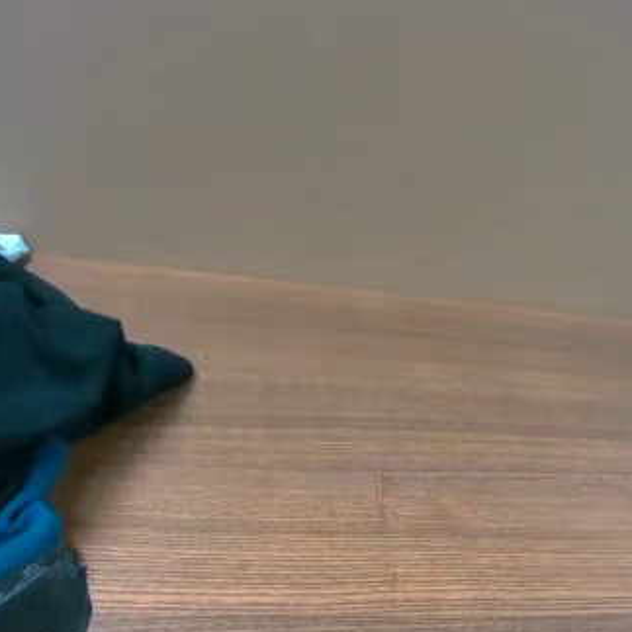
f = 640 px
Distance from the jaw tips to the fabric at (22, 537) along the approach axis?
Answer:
about 5 in
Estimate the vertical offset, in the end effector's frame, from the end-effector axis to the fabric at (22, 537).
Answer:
5 in down
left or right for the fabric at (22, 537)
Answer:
left
